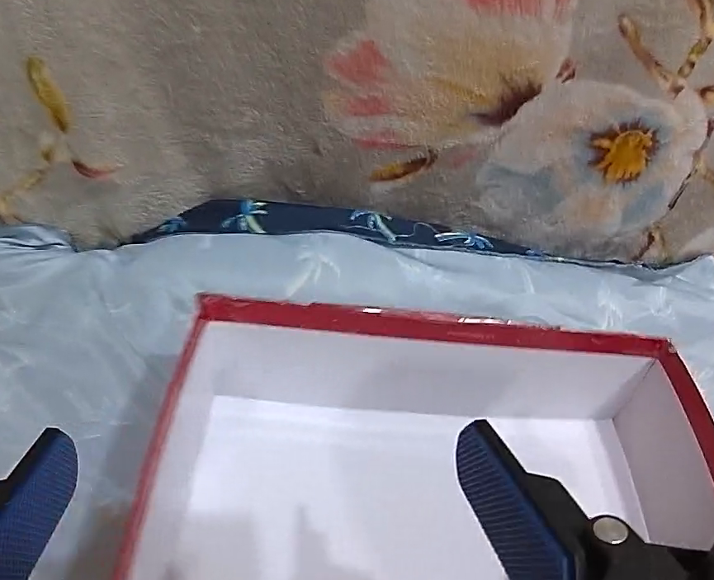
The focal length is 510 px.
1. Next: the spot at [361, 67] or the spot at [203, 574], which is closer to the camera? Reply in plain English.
Of the two, the spot at [361, 67] and the spot at [203, 574], the one nearest the camera is the spot at [203, 574].
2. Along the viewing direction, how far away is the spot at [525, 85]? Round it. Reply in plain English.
The distance between the lens and the spot at [525, 85] is 35 cm.
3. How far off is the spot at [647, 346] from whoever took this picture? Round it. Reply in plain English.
The image puts the spot at [647, 346] at a depth of 32 cm.
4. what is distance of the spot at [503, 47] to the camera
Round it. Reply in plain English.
The spot at [503, 47] sits 32 cm from the camera.
